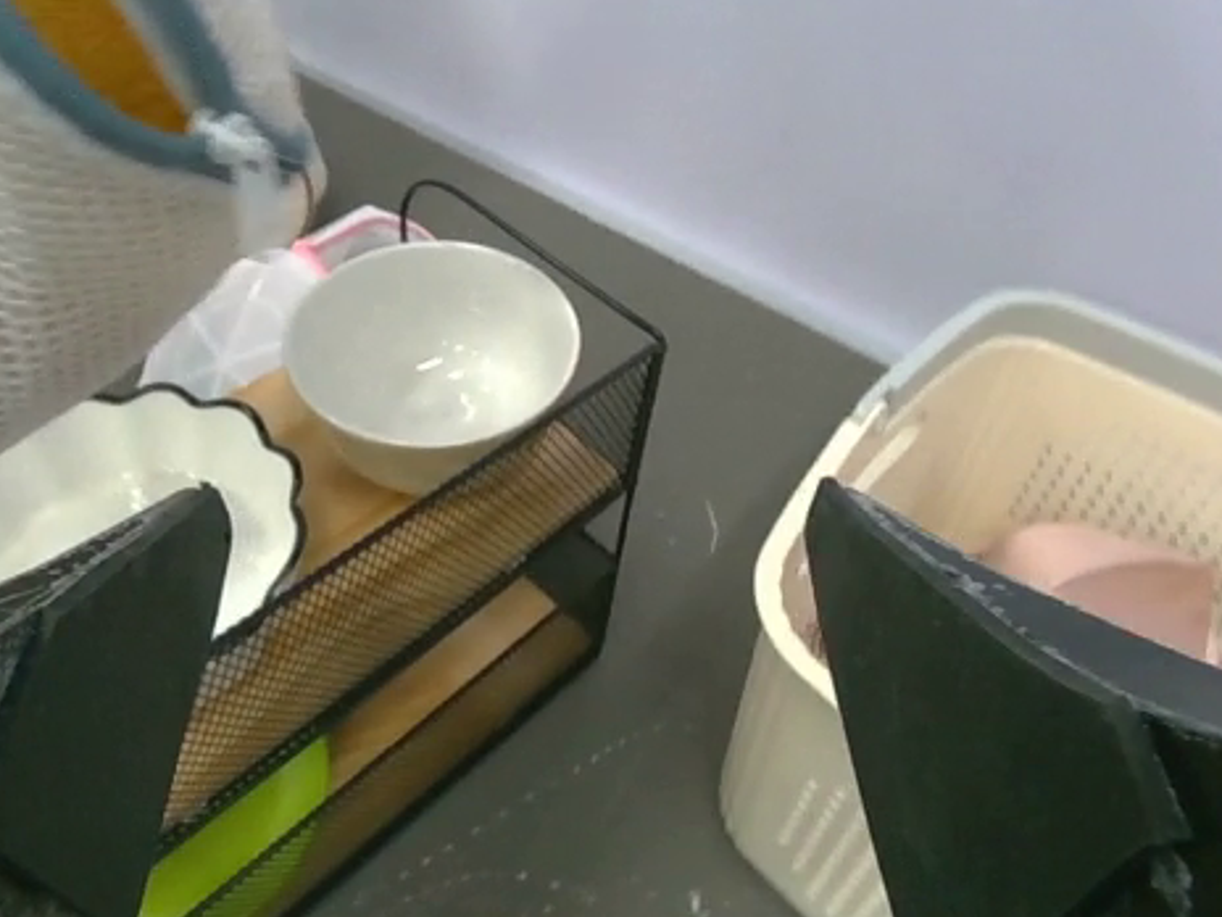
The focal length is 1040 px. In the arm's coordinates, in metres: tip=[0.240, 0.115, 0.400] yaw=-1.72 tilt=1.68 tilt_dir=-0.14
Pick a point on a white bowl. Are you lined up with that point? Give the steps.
White bowl: pixel (427, 349)
Where the gripper would land if lowered straight down: below the image
Error right in the image ≈ -0.035 m
Error up in the image ≈ 0.233 m
Image right, in the arm's axes = (cos(yaw), sin(yaw)) = (cos(-1.72), sin(-1.72)) = (-0.149, -0.989)
Image up, in the arm's axes = (-sin(yaw), cos(yaw)) = (0.989, -0.149)
Move = error right × image right + error up × image up = -0.035 × (-0.149, -0.989) + 0.233 × (0.989, -0.149) = (0.236, 0.000) m
Goal = tip + move = (0.240, 0.115) + (0.236, 0.000) = (0.476, 0.115) m
Distance to move = √(0.236² + 0.000²) = 0.236 m
Lined up (within 0.02 m)? 0.236 ≥ 0.02, so no
